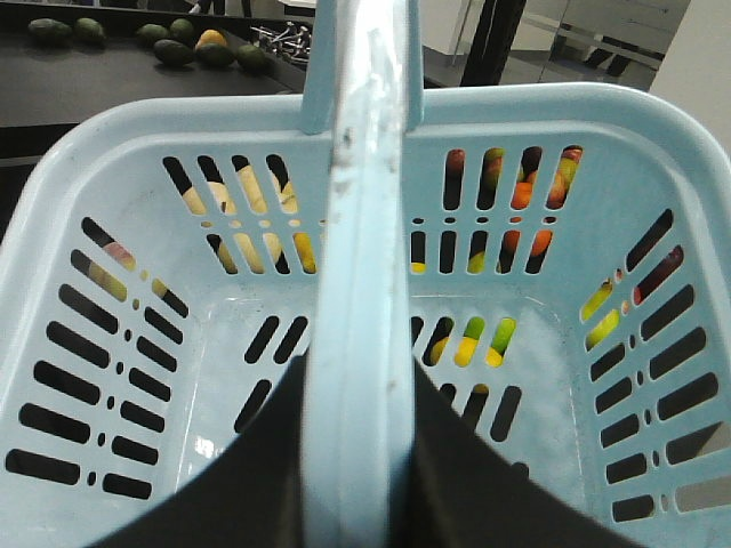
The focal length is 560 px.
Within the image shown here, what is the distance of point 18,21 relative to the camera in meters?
1.35

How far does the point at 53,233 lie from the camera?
23.7 cm

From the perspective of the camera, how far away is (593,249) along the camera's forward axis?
27.1cm

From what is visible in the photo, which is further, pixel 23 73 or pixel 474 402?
pixel 23 73

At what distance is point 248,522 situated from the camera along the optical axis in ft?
0.20

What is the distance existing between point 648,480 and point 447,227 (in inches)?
5.57

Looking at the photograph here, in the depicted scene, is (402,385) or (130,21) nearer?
(402,385)

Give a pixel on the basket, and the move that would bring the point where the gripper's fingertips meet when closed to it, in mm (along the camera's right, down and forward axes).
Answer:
(125, 377), offset (-111, 32, 158)

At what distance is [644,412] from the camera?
9.27 inches

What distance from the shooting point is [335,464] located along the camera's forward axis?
8.0cm

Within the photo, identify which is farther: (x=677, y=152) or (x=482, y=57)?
(x=482, y=57)

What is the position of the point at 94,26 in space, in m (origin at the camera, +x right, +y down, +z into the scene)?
(-0.631, -0.549, 1.391)

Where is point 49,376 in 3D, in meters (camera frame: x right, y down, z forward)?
(-0.125, 0.052, 0.235)

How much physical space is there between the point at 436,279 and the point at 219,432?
15.4 centimetres

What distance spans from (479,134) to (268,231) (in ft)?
0.41

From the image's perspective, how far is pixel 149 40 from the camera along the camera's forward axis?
4.855 feet

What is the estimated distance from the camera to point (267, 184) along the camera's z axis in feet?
0.92

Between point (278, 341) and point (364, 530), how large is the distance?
28.4 centimetres
